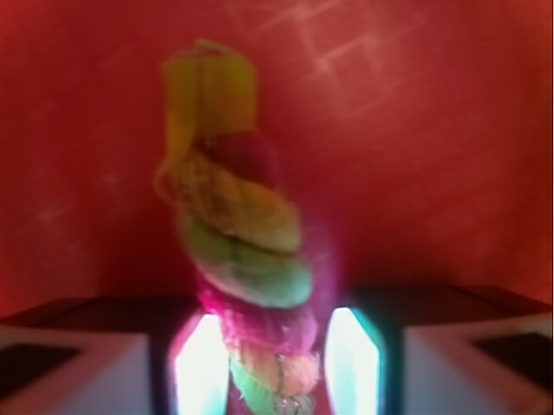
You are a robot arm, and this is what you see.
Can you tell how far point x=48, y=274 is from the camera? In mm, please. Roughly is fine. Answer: about 62 mm
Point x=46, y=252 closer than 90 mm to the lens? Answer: yes
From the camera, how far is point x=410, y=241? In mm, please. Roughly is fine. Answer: about 58 mm
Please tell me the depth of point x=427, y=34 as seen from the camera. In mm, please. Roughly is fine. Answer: about 46 mm
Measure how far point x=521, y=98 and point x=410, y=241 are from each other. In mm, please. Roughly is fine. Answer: about 34 mm
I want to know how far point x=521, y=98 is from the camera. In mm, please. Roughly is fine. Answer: about 49 mm
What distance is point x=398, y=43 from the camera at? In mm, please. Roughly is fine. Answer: about 47 mm
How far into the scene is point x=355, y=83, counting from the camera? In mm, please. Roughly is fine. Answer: about 49 mm
